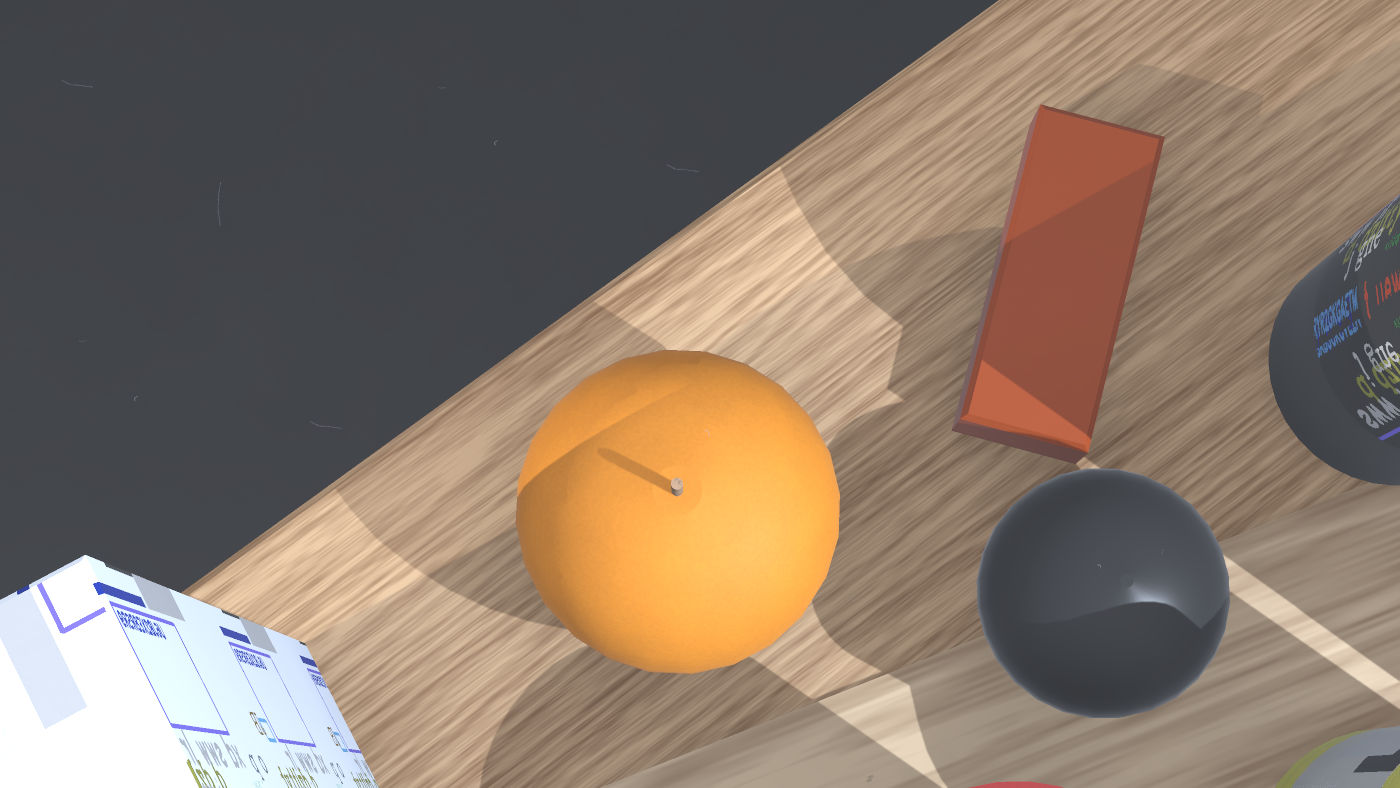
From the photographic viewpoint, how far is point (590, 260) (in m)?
1.332

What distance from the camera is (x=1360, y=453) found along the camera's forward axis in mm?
508

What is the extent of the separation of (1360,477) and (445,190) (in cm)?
88.4

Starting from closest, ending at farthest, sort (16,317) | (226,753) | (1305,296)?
(226,753)
(1305,296)
(16,317)

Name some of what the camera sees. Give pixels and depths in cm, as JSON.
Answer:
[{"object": "block", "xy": [1058, 285], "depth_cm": 51.9}]

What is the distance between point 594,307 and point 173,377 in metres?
0.833

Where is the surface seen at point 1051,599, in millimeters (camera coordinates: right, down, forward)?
(76, 45, 472)

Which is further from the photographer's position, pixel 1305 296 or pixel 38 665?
pixel 1305 296

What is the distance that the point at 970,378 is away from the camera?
51.6cm

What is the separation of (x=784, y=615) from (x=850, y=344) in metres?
0.087

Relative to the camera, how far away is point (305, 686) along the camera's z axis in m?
0.484

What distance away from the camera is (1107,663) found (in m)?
0.471

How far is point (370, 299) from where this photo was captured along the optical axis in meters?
1.327

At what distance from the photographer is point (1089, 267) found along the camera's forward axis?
52.0 cm

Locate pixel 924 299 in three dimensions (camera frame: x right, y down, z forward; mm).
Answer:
(56, -23, 539)

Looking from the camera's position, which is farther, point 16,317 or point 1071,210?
point 16,317

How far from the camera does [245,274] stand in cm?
133.0
